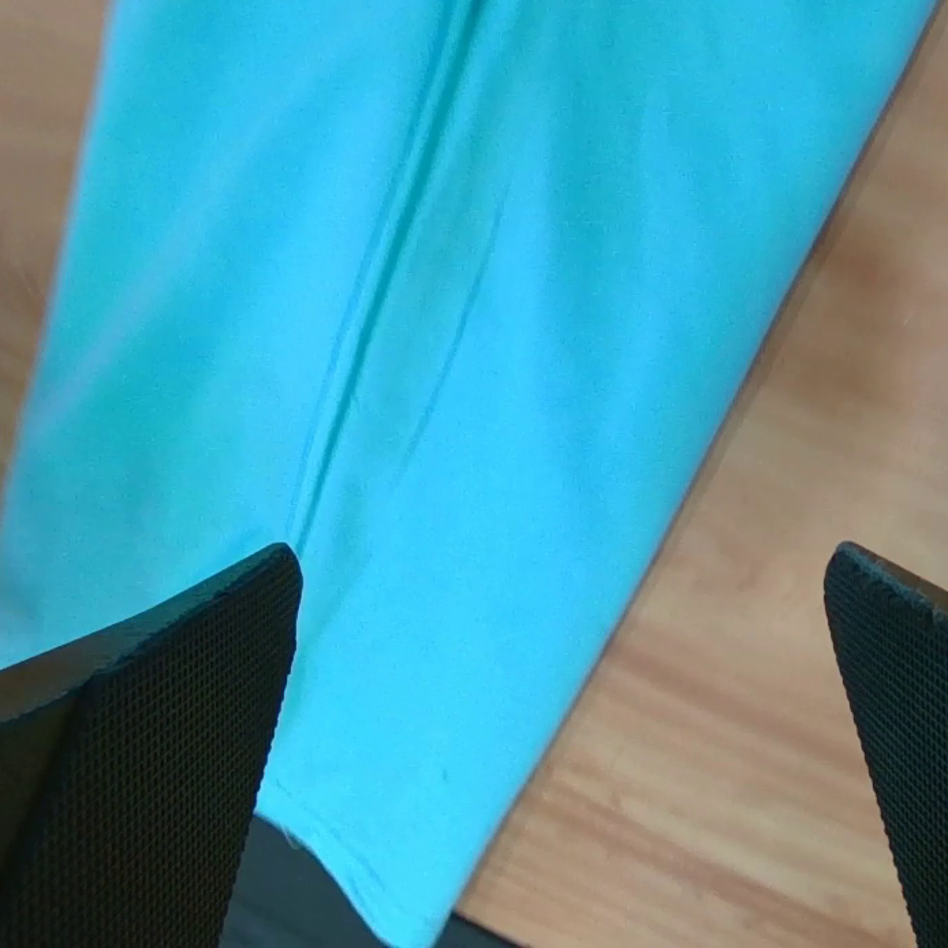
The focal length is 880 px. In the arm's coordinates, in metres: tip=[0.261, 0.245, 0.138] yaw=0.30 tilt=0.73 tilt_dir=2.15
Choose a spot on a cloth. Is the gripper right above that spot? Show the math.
Cloth: at (463, 178)
Going straight down, the gripper lands at: (668, 437)
Gap right in the image ≈ -0.061 m
Gap up in the image ≈ 0.076 m
Image right, in the arm's axes = (cos(yaw), sin(yaw)) = (cos(0.30), sin(0.30)) = (0.955, 0.296)
Image up, in the arm's axes = (-sin(yaw), cos(yaw)) = (-0.296, 0.955)
Move = gap right * image right + gap up * image up = -0.061 * (0.955, 0.296) + 0.076 * (-0.296, 0.955) = (-0.081, 0.055) m
Target = tip + move = (0.261, 0.245) + (-0.081, 0.055) = (0.180, 0.300) m
Length of the move = sqrt((-0.081)^2 + 0.055^2) = 0.098 m
Lined up (within 0.02 m)? 0.098 >= 0.02, so no
